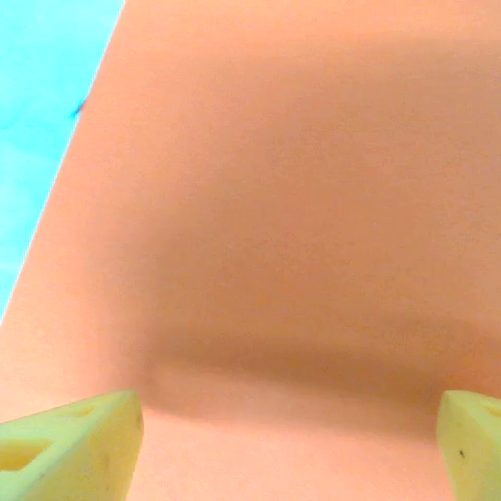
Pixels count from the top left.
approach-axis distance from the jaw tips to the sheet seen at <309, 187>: 1.9 centimeters
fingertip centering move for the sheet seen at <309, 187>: right by 0.4 centimeters, up by 4.6 centimeters
